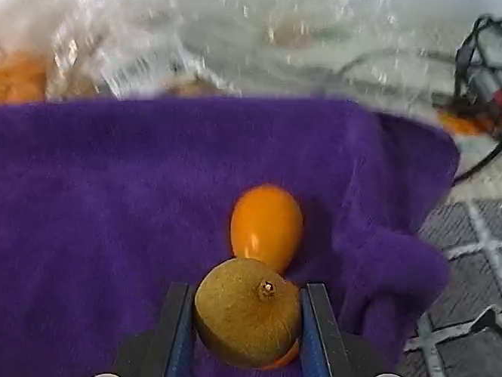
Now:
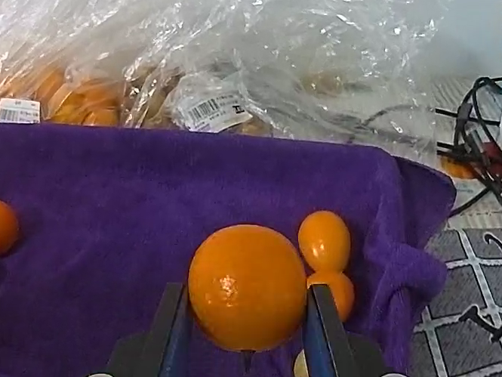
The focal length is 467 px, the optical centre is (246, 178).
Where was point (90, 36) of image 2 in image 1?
[12, 5]
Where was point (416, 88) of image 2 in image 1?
[401, 28]
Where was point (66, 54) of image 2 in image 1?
out of view
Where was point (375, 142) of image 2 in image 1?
[350, 94]
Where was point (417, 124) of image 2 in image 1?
[404, 71]
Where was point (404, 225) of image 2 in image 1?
[390, 200]
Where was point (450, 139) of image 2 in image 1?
[449, 88]
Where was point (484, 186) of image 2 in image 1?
[496, 144]
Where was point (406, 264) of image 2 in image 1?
[385, 256]
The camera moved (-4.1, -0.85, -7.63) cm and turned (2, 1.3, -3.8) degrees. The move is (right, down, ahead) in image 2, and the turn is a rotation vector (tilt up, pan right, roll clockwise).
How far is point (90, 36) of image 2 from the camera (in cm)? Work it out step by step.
In image 1: (12, 5)
Lens distortion: too large to triangulate
Estimated depth: about 39.4 cm
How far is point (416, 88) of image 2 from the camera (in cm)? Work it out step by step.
In image 1: (401, 28)
Lens distortion: too large to triangulate
Estimated depth: about 38.6 cm
